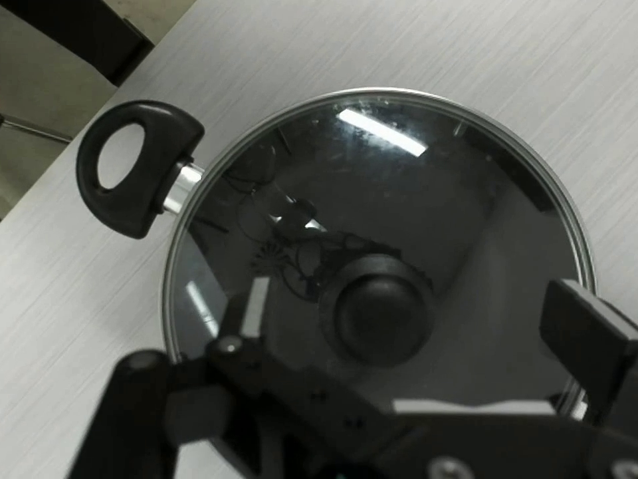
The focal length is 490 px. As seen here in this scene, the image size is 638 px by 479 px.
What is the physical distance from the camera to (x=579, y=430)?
92 mm

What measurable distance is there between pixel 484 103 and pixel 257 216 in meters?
0.209

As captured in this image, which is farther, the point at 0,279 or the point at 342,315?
the point at 0,279

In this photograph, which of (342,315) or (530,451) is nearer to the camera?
(530,451)

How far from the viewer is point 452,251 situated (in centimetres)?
29.0

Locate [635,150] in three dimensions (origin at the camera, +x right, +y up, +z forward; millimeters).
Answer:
(245, 69, 379)

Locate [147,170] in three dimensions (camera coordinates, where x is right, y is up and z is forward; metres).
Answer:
(-0.102, 0.041, 0.290)

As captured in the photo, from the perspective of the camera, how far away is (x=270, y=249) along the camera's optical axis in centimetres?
29.5

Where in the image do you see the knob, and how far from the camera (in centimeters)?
(382, 319), 23.3 centimeters

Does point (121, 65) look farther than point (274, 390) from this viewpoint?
Yes

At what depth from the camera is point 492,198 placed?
0.287 metres

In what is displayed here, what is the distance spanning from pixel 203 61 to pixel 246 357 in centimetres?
33.5

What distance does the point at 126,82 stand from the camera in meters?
0.396

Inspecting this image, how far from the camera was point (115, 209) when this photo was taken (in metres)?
0.291

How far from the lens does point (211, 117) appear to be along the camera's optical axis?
392 millimetres

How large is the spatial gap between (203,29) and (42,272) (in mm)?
239

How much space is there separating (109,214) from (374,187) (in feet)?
0.519

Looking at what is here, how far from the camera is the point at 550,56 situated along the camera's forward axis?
379 millimetres
